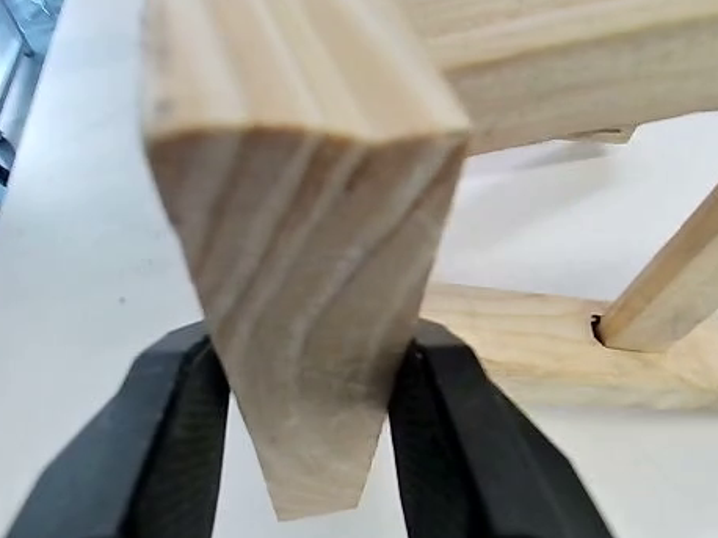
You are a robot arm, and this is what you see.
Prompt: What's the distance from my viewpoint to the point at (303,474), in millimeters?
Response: 110 millimeters

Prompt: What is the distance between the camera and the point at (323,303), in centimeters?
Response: 6.4 centimeters

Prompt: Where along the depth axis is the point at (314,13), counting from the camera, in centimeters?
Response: 5.8 centimeters

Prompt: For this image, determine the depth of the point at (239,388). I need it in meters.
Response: 0.075 meters

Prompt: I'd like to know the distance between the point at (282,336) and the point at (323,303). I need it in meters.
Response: 0.009 meters

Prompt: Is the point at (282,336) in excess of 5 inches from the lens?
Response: No

